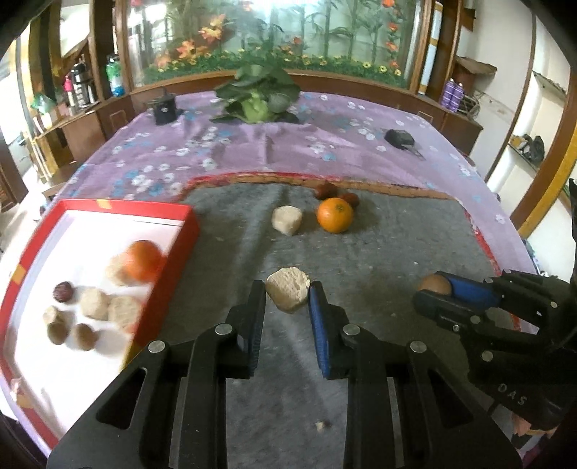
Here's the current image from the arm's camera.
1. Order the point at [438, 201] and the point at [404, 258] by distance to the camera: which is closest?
The point at [404, 258]
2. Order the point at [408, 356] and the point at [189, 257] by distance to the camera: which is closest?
The point at [408, 356]
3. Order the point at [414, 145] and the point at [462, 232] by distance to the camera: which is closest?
The point at [462, 232]
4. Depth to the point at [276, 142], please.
0.333 meters
